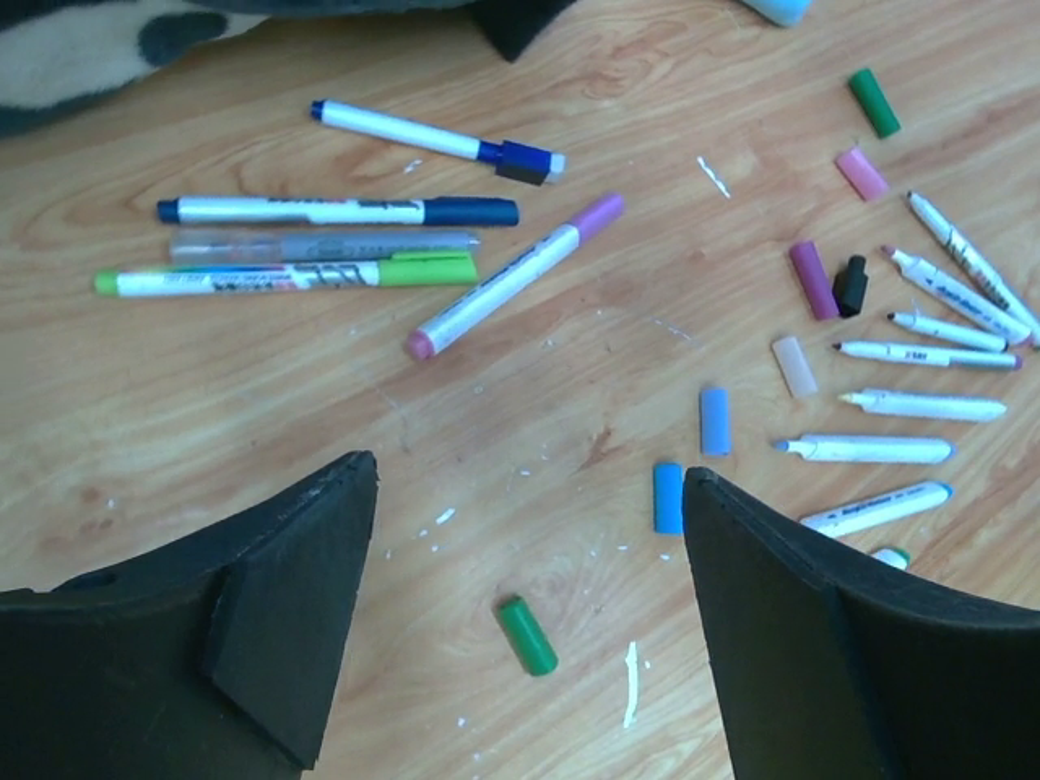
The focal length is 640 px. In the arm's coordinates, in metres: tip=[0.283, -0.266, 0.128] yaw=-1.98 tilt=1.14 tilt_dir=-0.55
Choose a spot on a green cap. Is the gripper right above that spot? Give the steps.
Green cap: at (424, 272)
Where the gripper would land: (445, 507)
Error right in the image: about -0.016 m
Error up in the image: about 0.094 m
Image right, in the arm's axes = (cos(yaw), sin(yaw)) = (cos(-1.98), sin(-1.98)) = (-0.398, -0.917)
Image up, in the arm's axes = (-sin(yaw), cos(yaw)) = (0.917, -0.398)
Move = error right * image right + error up * image up = -0.016 * (-0.398, -0.917) + 0.094 * (0.917, -0.398) = (0.093, -0.023) m
Goal = tip + move = (0.283, -0.266) + (0.093, -0.023) = (0.376, -0.289) m
Distance to move = sqrt(0.093^2 + (-0.023)^2) = 0.096 m
Lined up (within 0.02 m)? 0.096 >= 0.02, so no
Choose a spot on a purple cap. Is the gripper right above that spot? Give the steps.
Purple cap: at (590, 220)
Where the gripper would land: (445, 507)
Error right in the image: about 0.057 m
Error up in the image: about 0.130 m
Image right, in the arm's axes = (cos(yaw), sin(yaw)) = (cos(-1.98), sin(-1.98)) = (-0.398, -0.917)
Image up, in the arm's axes = (-sin(yaw), cos(yaw)) = (0.917, -0.398)
Move = error right * image right + error up * image up = 0.057 * (-0.398, -0.917) + 0.130 * (0.917, -0.398) = (0.097, -0.104) m
Goal = tip + move = (0.283, -0.266) + (0.097, -0.104) = (0.380, -0.370) m
Distance to move = sqrt(0.097^2 + (-0.104)^2) = 0.142 m
Lined up (within 0.02 m)? 0.142 >= 0.02, so no
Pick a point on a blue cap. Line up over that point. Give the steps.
Blue cap: at (670, 475)
Where the gripper would land: (445, 507)
Error right in the image: about 0.098 m
Error up in the image: about 0.017 m
Image right, in the arm's axes = (cos(yaw), sin(yaw)) = (cos(-1.98), sin(-1.98)) = (-0.398, -0.917)
Image up, in the arm's axes = (-sin(yaw), cos(yaw)) = (0.917, -0.398)
Move = error right * image right + error up * image up = 0.098 * (-0.398, -0.917) + 0.017 * (0.917, -0.398) = (-0.023, -0.097) m
Goal = tip + move = (0.283, -0.266) + (-0.023, -0.097) = (0.260, -0.363) m
Distance to move = sqrt((-0.023)^2 + (-0.097)^2) = 0.100 m
Already lined up (within 0.02 m)? 0.100 >= 0.02, so no
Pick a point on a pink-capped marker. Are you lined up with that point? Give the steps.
Pink-capped marker: at (496, 291)
Where the gripper would land: (445, 507)
Error right in the image: about 0.014 m
Error up in the image: about 0.090 m
Image right, in the arm's axes = (cos(yaw), sin(yaw)) = (cos(-1.98), sin(-1.98)) = (-0.398, -0.917)
Image up, in the arm's axes = (-sin(yaw), cos(yaw)) = (0.917, -0.398)
Move = error right * image right + error up * image up = 0.014 * (-0.398, -0.917) + 0.090 * (0.917, -0.398) = (0.077, -0.049) m
Goal = tip + move = (0.283, -0.266) + (0.077, -0.049) = (0.360, -0.315) m
Distance to move = sqrt(0.077^2 + (-0.049)^2) = 0.091 m
Lined up (within 0.02 m)? 0.091 >= 0.02, so no
